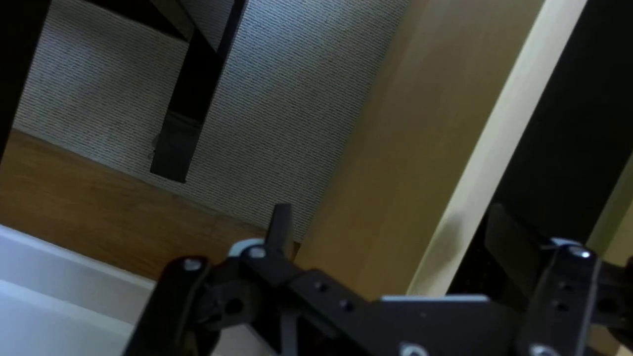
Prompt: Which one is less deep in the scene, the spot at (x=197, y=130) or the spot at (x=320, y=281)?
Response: the spot at (x=320, y=281)

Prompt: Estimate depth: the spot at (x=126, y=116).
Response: 819 mm

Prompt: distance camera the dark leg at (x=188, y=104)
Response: 714 mm

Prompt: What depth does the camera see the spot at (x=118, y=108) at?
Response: 816 mm

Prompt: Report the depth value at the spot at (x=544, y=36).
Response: 165 mm

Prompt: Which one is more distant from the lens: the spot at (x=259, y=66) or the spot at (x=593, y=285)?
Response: the spot at (x=259, y=66)

